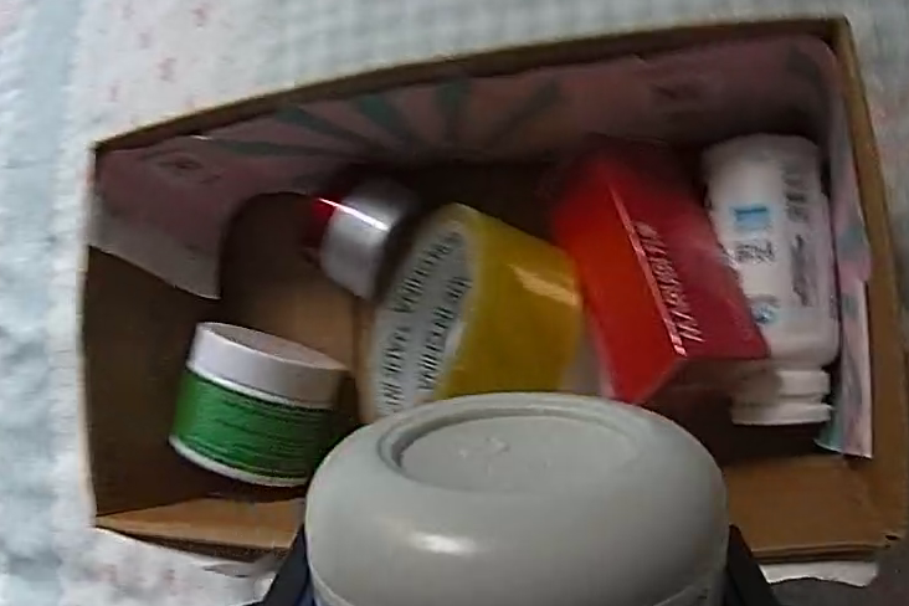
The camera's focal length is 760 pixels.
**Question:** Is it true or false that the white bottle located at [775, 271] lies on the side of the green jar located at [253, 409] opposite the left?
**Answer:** True

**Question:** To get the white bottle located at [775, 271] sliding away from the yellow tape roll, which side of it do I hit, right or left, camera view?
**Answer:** Left

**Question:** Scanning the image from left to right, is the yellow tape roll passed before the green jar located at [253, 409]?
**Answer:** No

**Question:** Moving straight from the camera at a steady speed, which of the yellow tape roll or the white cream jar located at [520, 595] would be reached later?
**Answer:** The yellow tape roll

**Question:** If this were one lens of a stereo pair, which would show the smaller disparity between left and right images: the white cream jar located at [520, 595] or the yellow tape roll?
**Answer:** The yellow tape roll

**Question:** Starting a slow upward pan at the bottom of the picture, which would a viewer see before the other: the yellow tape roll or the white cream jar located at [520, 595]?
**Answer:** The white cream jar

